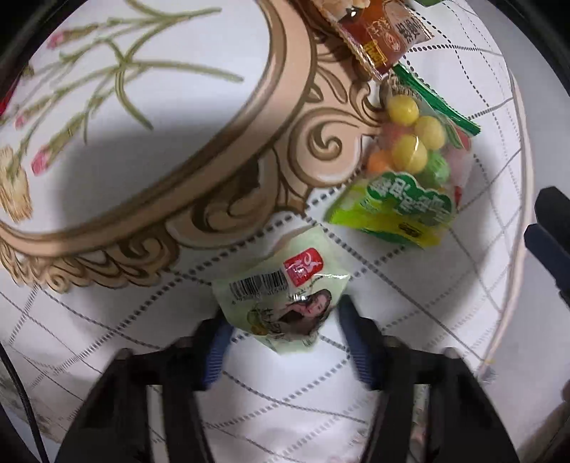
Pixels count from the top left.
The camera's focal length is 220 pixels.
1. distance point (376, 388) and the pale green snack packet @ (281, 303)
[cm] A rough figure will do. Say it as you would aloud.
Five centimetres.
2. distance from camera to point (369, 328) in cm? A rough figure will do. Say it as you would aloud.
Nine centimetres.
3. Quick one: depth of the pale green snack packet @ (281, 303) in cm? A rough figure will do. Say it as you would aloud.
Nine centimetres.
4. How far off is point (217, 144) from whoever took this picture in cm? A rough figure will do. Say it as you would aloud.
Six centimetres.
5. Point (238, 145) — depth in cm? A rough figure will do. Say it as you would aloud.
Six centimetres.
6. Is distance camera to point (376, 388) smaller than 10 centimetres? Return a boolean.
True
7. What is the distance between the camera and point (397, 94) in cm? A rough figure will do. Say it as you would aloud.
Seven centimetres.
